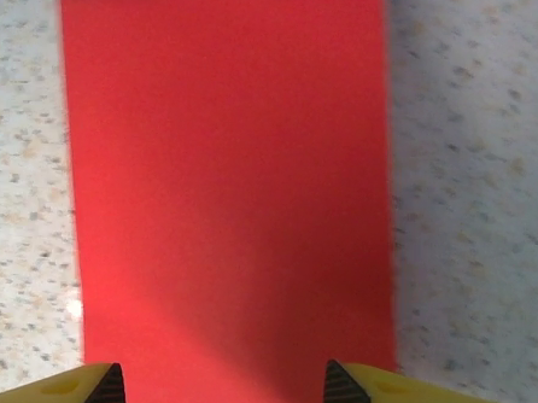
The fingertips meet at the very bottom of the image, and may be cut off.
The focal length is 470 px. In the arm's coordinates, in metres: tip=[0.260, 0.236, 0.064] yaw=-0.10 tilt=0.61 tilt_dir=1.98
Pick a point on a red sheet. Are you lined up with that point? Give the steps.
Red sheet: pixel (224, 36)
Spot straight below the gripper: (271, 342)
Offset right in the image ≈ -0.011 m
Offset up in the image ≈ 0.088 m
Image right, in the arm's axes = (cos(yaw), sin(yaw)) = (cos(-0.10), sin(-0.10)) = (0.995, -0.100)
Image up, in the arm's axes = (-sin(yaw), cos(yaw)) = (0.100, 0.995)
Move = offset right * image right + offset up * image up = -0.011 * (0.995, -0.100) + 0.088 * (0.100, 0.995) = (-0.002, 0.089) m
Goal = tip + move = (0.260, 0.236) + (-0.002, 0.089) = (0.258, 0.325) m
Length of the move = sqrt((-0.002)^2 + 0.089^2) = 0.089 m
Lined up (within 0.02 m)? 0.089 >= 0.02, so no
